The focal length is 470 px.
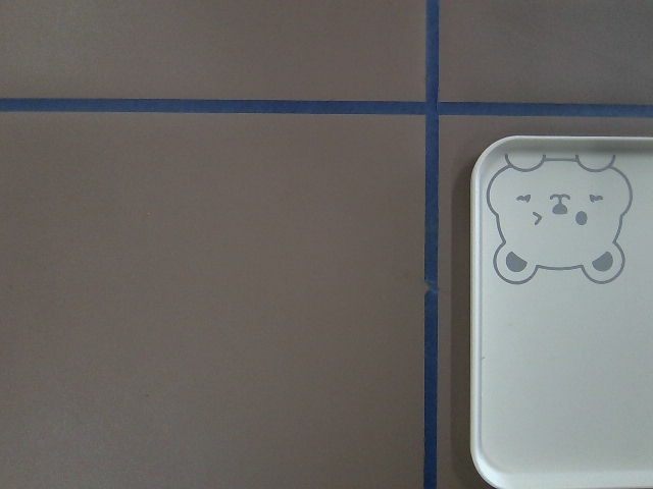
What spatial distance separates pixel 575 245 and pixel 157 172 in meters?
0.321

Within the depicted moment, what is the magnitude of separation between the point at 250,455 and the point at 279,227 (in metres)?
0.174

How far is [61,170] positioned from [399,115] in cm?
25.6

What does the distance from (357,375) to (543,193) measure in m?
0.198

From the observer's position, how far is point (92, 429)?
35.5 cm

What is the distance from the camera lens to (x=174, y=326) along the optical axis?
0.356 m

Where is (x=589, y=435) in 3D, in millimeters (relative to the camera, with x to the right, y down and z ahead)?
(200, 144, 362)

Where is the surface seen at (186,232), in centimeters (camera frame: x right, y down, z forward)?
(-10.5, -1.1, 35.5)

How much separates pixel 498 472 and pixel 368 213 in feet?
0.715

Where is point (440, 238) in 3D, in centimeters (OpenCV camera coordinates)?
(8.6, -0.6, 36.1)

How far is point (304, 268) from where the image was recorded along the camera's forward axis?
14.10 inches

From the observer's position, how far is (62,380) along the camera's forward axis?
1.161ft

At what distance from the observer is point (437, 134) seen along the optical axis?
360mm

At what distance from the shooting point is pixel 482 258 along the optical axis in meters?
0.359

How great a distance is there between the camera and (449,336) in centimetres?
36.1

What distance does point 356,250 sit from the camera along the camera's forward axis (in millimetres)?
359

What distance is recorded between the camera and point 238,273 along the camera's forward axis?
14.05 inches

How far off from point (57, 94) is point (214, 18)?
0.426 feet
